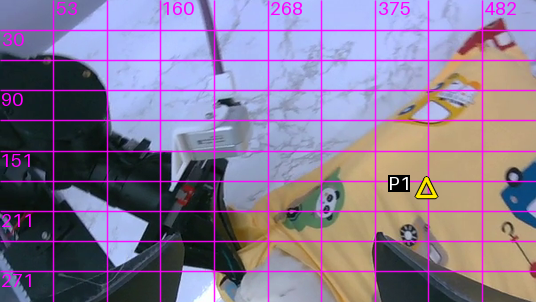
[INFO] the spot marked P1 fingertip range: 9 in
